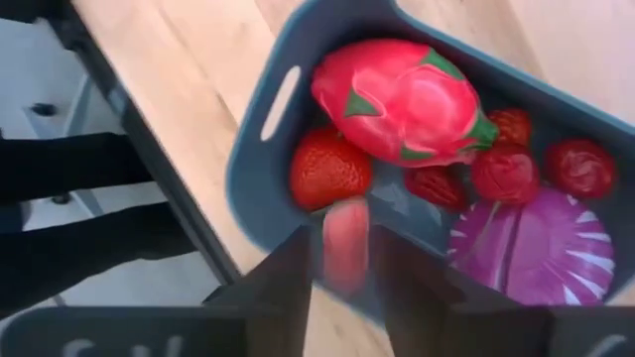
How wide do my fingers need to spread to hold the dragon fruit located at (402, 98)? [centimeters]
4 cm

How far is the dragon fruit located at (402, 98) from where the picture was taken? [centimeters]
11 cm

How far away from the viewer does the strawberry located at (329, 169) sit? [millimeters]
140 mm

